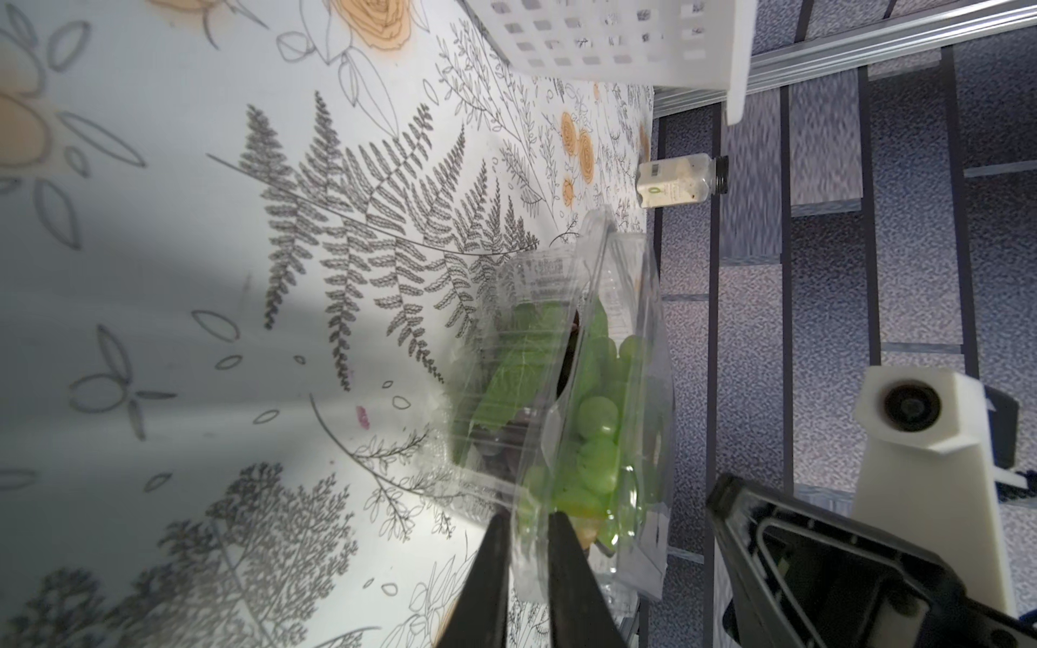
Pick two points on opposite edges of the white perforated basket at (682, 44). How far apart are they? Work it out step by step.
Actual size ≈ 10.4 cm
Opposite edges: (509, 61), (749, 61)
Apparent size = 749 - 509 = 240 px
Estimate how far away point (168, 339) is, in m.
0.074
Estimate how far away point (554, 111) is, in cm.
24.3
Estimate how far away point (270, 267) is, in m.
0.090
